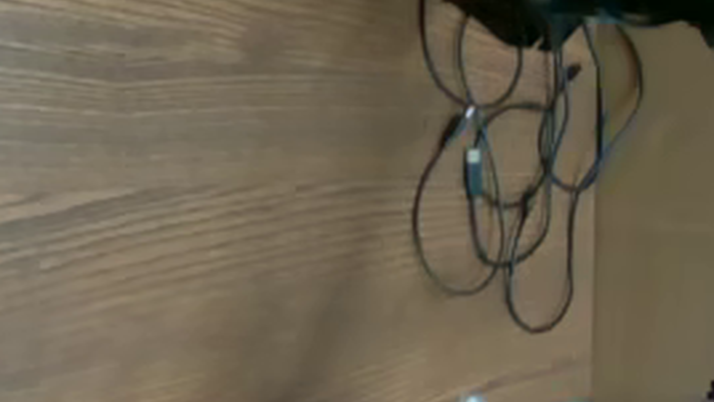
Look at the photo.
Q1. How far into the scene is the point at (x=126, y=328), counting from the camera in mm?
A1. It's about 575 mm away.

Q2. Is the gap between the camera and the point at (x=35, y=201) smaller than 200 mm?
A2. nope

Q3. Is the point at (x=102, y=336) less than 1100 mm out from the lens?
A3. yep

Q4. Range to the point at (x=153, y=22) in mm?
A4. 575 mm.

